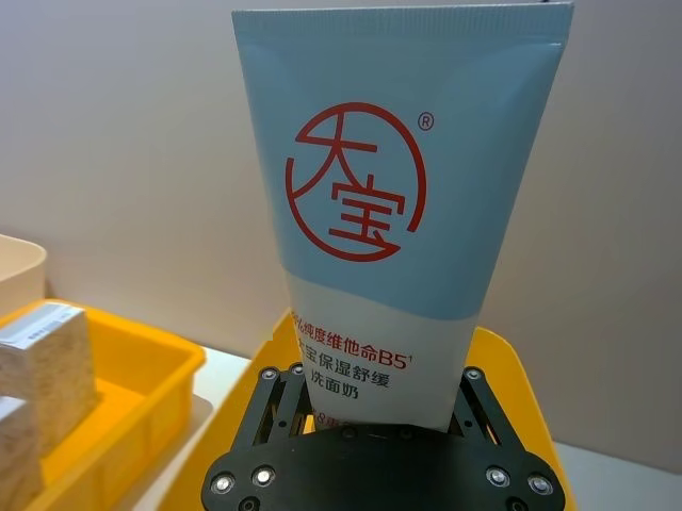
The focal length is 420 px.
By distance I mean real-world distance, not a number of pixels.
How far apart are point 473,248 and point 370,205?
0.97 inches

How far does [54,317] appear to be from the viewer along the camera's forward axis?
31.8cm

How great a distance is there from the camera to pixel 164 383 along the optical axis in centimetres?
32.3

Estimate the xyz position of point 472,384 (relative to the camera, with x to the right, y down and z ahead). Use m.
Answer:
(0.045, 0.045, 0.145)

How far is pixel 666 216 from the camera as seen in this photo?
1.137 feet

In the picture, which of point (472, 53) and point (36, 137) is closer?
point (472, 53)

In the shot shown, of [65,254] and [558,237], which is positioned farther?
[65,254]

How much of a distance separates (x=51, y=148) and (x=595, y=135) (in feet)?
1.737

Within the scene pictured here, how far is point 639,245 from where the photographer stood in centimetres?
35.8

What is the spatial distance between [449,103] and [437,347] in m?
0.060

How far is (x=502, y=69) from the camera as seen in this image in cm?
7.4

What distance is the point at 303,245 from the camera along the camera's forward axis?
0.101 meters

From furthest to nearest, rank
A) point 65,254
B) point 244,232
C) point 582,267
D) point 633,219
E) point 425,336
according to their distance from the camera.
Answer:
1. point 65,254
2. point 244,232
3. point 582,267
4. point 633,219
5. point 425,336

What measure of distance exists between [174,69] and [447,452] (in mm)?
404

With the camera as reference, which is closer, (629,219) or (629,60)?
(629,60)

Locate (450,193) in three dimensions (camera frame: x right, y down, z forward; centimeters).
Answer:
(2.2, -1.3, 8.6)

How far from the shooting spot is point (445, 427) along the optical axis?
130 mm

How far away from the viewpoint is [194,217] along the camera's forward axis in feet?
1.438

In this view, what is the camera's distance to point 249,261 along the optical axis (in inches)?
17.43

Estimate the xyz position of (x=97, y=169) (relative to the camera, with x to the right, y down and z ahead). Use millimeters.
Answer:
(-261, -91, 442)

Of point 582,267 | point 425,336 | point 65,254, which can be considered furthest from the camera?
point 65,254

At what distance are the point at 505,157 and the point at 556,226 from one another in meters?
0.328

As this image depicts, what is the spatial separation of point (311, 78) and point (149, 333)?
356 mm
